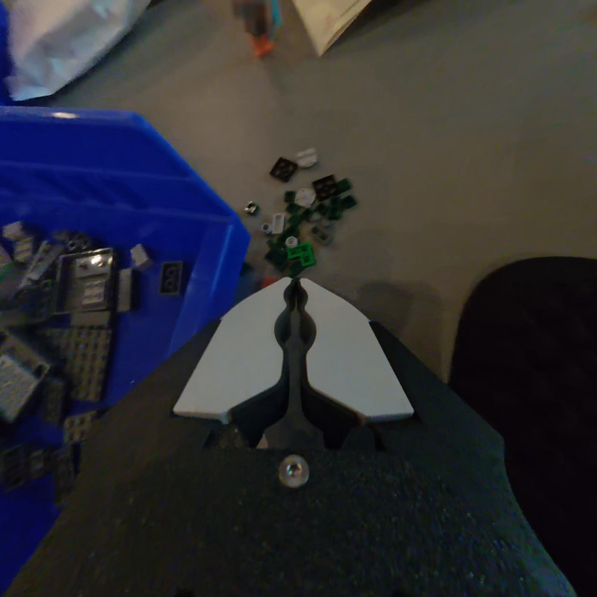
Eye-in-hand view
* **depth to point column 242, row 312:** 9.9 centimeters
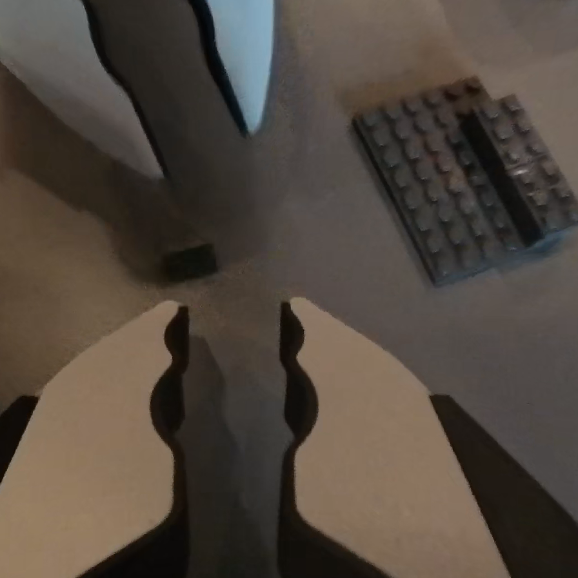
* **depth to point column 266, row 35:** 13.4 centimeters
